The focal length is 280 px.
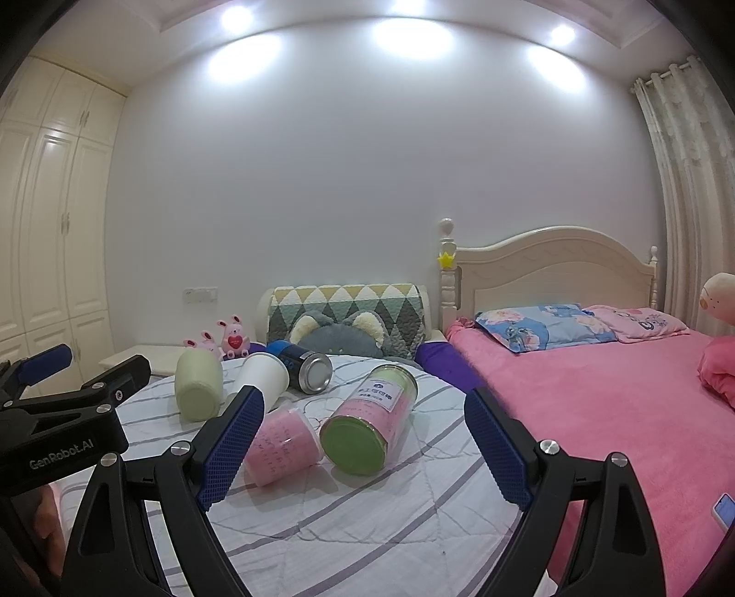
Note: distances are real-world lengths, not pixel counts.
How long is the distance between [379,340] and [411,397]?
29.42 inches

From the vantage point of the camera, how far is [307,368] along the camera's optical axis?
40.2 centimetres

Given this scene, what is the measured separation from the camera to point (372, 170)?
123.9cm

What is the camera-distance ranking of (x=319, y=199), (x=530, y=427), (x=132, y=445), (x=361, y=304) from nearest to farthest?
1. (x=132, y=445)
2. (x=530, y=427)
3. (x=361, y=304)
4. (x=319, y=199)

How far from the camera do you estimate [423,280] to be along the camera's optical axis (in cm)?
134.0

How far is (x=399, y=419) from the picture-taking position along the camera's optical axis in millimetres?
265

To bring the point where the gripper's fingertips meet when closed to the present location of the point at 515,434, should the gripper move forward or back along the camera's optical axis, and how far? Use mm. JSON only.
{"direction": "back", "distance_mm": 50}

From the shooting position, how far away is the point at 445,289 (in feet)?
4.26

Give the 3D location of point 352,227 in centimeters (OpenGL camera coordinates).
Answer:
(-4.2, 41.2, -130.6)

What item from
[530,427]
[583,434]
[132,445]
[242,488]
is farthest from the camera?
[530,427]

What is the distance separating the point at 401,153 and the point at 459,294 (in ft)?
2.43

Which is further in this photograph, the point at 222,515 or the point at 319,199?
the point at 319,199

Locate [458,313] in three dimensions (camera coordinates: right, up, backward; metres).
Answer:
(0.468, 0.006, -1.313)

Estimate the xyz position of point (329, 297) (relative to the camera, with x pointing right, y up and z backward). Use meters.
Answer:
(-0.137, 0.074, -1.216)

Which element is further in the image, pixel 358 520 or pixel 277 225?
pixel 277 225

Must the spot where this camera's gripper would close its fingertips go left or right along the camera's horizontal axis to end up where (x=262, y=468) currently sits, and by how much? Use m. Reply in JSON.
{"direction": "left", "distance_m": 0.084}

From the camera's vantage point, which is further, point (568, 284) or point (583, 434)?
point (568, 284)

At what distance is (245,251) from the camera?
135.6 centimetres

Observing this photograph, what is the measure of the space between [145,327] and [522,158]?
247.3cm

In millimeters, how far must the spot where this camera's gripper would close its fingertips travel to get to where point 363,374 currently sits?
354

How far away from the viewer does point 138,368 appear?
0.404 feet

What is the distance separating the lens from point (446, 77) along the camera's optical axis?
1.09m

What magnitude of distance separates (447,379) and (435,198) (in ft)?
2.89

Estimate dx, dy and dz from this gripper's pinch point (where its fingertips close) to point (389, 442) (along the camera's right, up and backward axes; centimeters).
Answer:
(2.3, -7.4, -10.0)

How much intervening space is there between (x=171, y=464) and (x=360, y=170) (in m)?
1.39

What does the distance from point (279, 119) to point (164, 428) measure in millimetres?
1493

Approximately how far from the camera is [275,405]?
14.60 inches
